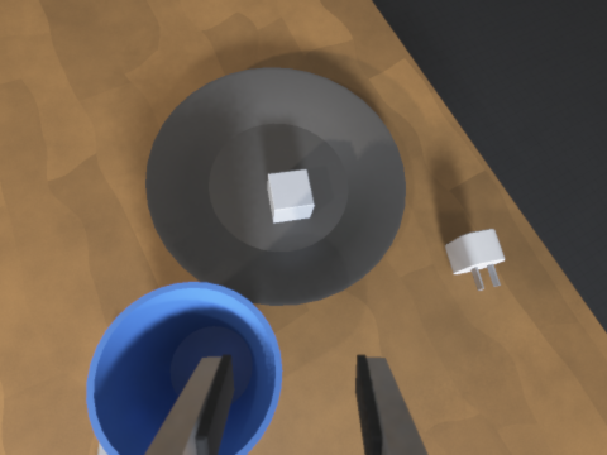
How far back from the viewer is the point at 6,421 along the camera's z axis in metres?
0.24

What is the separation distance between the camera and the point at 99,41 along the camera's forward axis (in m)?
0.33

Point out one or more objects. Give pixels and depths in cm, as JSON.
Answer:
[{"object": "cup", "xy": [167, 358], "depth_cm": 25.0}, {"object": "plate", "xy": [232, 196], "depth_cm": 29.7}, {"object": "block", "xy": [290, 195], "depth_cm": 27.1}, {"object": "plug", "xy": [476, 254], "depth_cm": 26.7}]

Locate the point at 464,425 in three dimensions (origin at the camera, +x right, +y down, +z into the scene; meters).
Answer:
(0.113, 0.138, 0.267)

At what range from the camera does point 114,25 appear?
13.26 inches

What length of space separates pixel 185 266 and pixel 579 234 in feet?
4.84

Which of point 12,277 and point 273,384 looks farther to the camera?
point 12,277

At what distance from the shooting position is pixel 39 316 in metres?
0.26

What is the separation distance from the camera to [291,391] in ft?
0.86

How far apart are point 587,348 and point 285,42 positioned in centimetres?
35.5

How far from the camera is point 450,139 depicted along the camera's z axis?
33.7 centimetres

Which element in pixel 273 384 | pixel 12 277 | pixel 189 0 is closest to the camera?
pixel 273 384

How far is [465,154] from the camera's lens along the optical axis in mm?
334

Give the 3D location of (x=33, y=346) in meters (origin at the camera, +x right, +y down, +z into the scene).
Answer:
(-0.175, 0.078, 0.256)

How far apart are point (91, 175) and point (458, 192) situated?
291 millimetres

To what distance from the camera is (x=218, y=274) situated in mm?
264

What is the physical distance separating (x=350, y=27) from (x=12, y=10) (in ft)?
0.96
